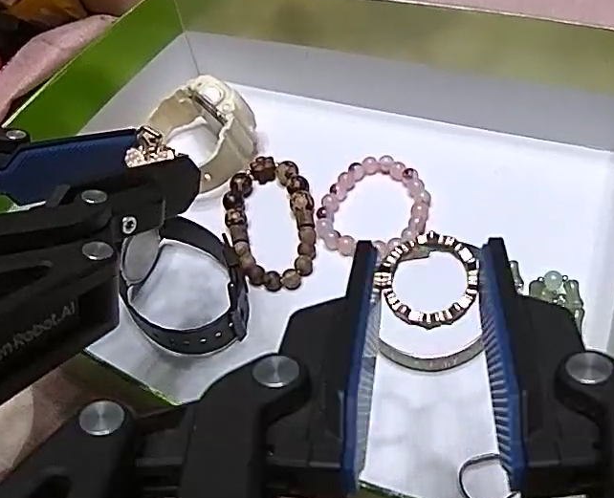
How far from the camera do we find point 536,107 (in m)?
0.265

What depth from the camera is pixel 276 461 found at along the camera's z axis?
0.074 m

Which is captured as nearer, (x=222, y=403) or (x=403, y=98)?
(x=222, y=403)

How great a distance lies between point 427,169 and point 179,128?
0.488 ft

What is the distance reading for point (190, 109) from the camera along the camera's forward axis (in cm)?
33.0

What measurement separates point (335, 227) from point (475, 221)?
0.065m

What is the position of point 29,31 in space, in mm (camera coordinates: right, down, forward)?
(-275, -186, 492)

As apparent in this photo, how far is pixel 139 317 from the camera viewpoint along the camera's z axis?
239 mm

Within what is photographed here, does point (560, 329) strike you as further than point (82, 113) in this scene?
No

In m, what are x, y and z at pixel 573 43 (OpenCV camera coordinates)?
(0.116, -0.088, 0.228)

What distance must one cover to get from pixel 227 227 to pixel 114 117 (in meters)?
0.102

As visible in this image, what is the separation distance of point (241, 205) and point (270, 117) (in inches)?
2.80

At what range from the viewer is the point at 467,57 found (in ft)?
0.858

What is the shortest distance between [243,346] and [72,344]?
0.429ft

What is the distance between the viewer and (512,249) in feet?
0.811

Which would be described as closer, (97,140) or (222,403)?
(222,403)

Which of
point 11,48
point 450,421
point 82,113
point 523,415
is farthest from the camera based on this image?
point 11,48

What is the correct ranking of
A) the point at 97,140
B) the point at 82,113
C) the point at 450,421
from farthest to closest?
the point at 82,113, the point at 450,421, the point at 97,140

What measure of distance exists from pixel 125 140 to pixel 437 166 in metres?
0.158

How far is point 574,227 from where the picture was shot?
245 mm

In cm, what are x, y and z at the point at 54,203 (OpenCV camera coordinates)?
(-6.6, -0.8, 14.4)

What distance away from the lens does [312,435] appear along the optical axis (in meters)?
0.077

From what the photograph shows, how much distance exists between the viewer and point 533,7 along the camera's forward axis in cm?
36.1
